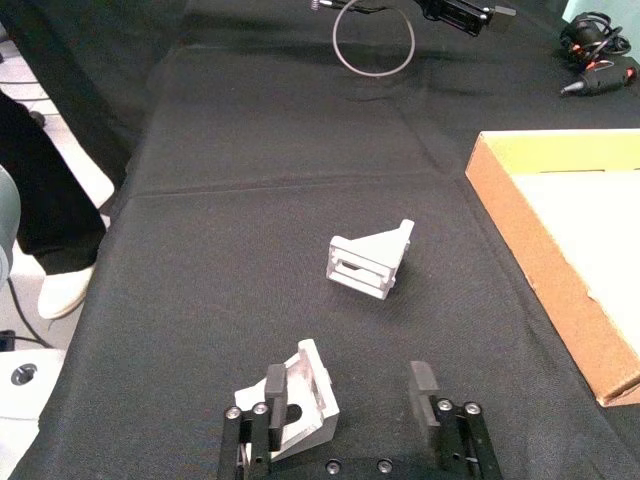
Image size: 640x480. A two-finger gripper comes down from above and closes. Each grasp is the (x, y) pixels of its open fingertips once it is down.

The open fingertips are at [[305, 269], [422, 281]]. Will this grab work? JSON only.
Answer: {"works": true}

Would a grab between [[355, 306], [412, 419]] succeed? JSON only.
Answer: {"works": false, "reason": "misses"}

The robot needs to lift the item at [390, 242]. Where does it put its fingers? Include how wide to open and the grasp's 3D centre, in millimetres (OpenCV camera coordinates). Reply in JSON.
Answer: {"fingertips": [[317, 285], [421, 256]], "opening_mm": 72, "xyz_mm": [32, 18, 245]}

